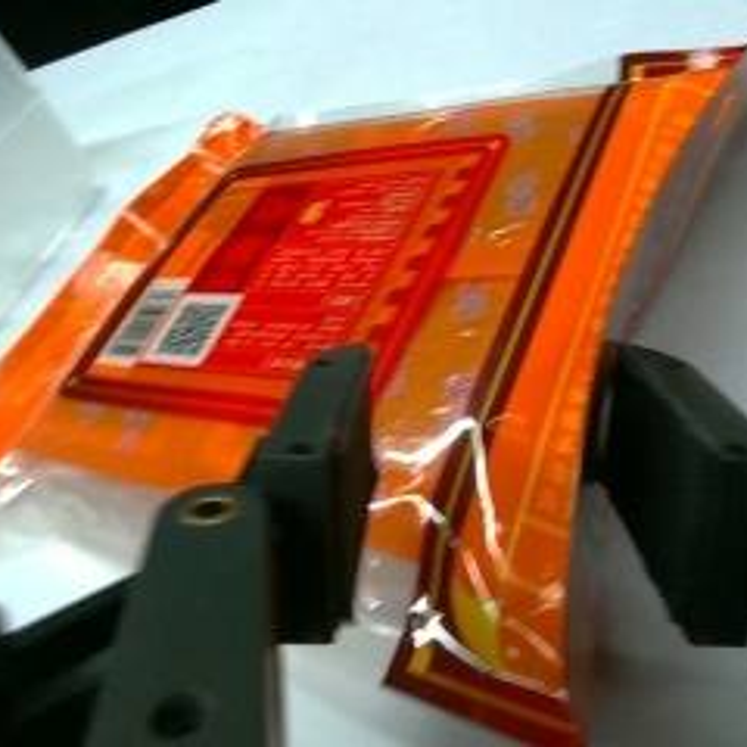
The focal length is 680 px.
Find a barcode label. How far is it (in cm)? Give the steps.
Pixel: (197, 322)
Opposite edges: (171, 361), (214, 293)
Span in the image = sqrt((214 - 171)^2 + (361 - 293)^2) = 80 px
Actual span ≈ 2.4 cm
Depth = focal length * actual span / span in the image = 680 * 2.4 / 80 = 20.4 cm
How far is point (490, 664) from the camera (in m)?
0.107
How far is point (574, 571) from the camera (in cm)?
9.9
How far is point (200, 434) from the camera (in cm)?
16.3
